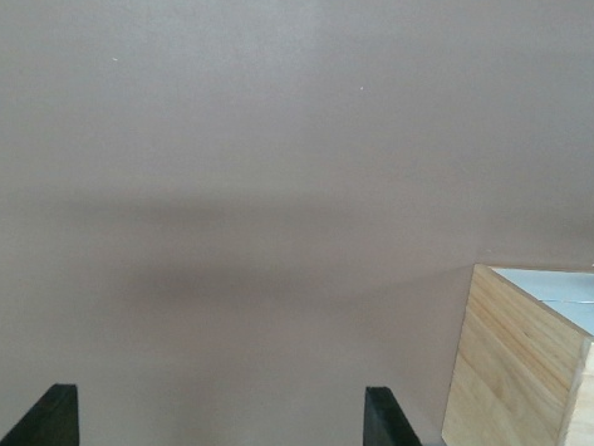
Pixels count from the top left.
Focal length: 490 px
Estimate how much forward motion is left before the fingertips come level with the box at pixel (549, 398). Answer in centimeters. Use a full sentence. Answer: The axial distance from the jaws to the box at pixel (549, 398) is 29.3 cm.
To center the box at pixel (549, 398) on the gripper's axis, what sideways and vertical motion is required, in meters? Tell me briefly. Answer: Move the gripper 0.297 m right and 0.145 m down.
